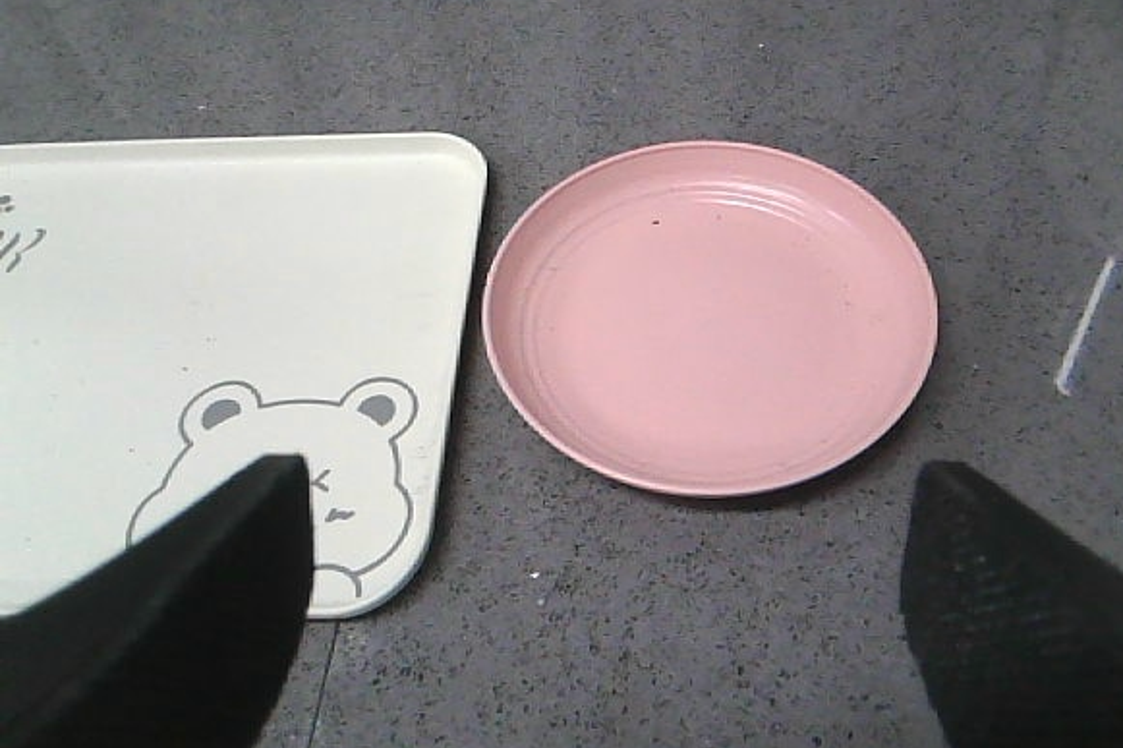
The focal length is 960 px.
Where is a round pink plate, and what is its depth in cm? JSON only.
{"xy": [710, 310], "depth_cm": 45.3}
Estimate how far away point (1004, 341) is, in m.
0.440
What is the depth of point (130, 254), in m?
0.499
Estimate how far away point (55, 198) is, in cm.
53.1
